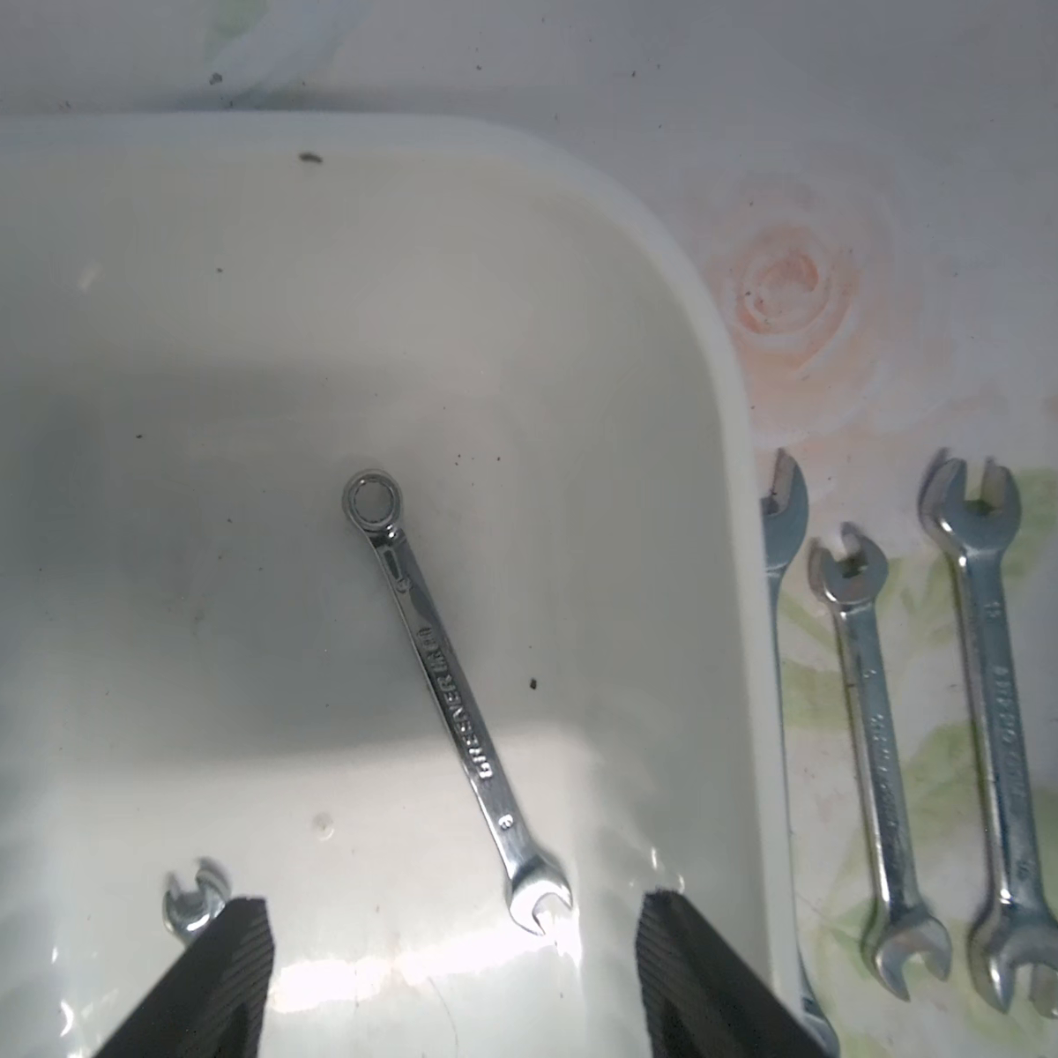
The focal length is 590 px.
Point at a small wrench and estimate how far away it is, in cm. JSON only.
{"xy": [1021, 935], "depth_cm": 17.4}
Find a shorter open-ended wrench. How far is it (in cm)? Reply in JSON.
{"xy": [904, 931], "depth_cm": 17.0}
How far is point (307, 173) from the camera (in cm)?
9.2
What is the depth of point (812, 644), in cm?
16.7
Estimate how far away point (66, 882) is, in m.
0.142
